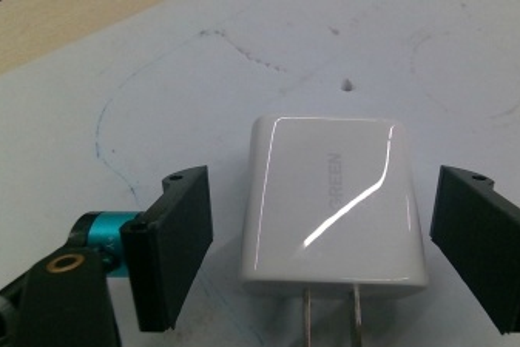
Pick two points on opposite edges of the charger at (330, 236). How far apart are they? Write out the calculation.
True span: about 4.5 cm
Edge pixels: (244, 234), (419, 240)
Span in pixels = sqrt((419 - 244)^2 + (240 - 234)^2) = 175 px
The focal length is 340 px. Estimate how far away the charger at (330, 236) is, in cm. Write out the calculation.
Depth = focal length * true span / span in pixels = 340 * 4.5 / 175 = 8.7 cm
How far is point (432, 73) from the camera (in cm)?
14.5
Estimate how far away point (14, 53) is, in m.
0.16
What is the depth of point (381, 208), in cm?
8.8
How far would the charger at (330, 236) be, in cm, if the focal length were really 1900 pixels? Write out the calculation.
Depth = focal length * true span / span in pixels = 1900 * 4.5 / 175 = 48.9 cm
